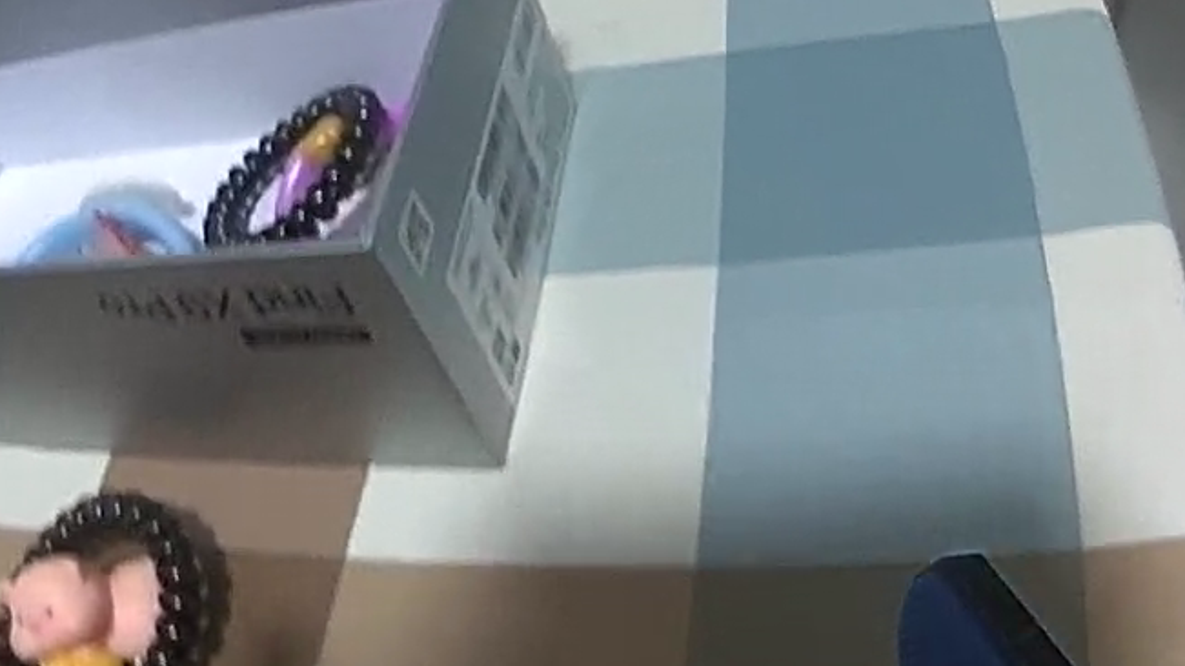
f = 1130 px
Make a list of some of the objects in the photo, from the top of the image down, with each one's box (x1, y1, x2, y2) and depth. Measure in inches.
- black bead bracelet: [204, 84, 388, 246]; 10.2 in
- pink pig toy: [0, 555, 160, 664]; 7.3 in

